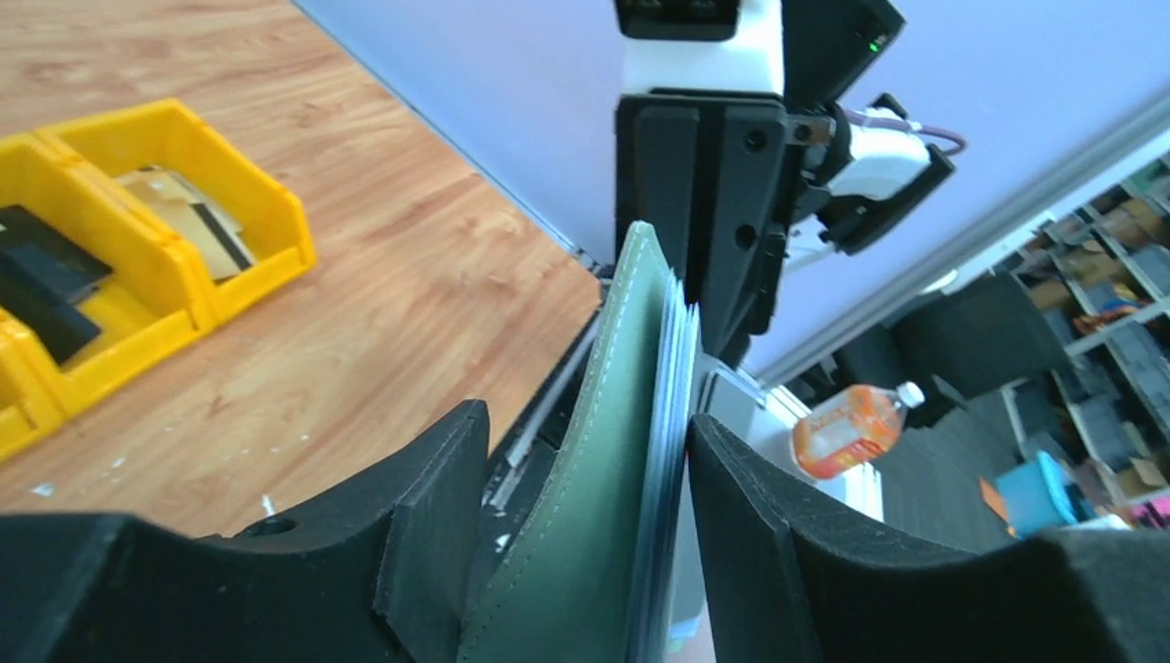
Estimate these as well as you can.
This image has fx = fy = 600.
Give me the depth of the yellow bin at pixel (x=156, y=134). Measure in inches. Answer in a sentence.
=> The image puts the yellow bin at pixel (x=156, y=134) at a depth of 20.8 inches.
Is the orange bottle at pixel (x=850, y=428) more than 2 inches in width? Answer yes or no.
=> Yes.
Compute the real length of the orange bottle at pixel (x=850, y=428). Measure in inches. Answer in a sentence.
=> At full length, the orange bottle at pixel (x=850, y=428) measures close to 8.0 inches.
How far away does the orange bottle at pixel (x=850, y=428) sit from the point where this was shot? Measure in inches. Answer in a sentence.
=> The orange bottle at pixel (x=850, y=428) sits 33.8 inches from the camera.
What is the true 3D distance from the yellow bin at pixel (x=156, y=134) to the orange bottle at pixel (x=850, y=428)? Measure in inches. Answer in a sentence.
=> The yellow bin at pixel (x=156, y=134) and the orange bottle at pixel (x=850, y=428) sit about 35.0 inches from each other.
